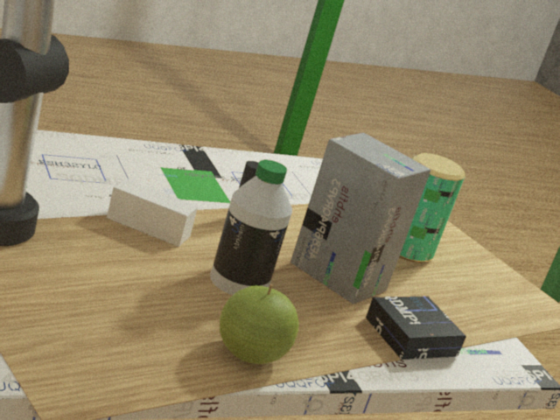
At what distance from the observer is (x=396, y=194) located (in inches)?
40.16

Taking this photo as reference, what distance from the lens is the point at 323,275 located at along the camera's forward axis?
1.089 metres

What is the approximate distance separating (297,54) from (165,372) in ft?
11.014

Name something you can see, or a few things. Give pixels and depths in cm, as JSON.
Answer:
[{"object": "bottle", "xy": [253, 231], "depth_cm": 98.6}, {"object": "can", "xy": [432, 207], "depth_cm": 117.0}]

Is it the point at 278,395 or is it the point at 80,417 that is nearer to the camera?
the point at 80,417

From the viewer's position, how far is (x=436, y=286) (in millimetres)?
1163

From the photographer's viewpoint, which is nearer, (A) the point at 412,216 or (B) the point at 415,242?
(A) the point at 412,216

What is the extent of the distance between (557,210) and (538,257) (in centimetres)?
46.4

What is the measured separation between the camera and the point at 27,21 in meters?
0.896

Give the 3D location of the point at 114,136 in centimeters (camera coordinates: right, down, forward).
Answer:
(-48.6, -21.7, 287.6)

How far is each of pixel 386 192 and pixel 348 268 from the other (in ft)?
0.330

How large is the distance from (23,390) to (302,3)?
3.373 m

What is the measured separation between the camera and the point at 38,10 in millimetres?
895

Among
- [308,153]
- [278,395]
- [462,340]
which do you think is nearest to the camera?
[278,395]

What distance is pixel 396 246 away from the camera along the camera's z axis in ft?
3.548

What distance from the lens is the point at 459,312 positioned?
112.0 cm

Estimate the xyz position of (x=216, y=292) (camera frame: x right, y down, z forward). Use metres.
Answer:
(-0.066, 0.086, 1.014)

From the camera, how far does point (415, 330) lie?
3.279 feet
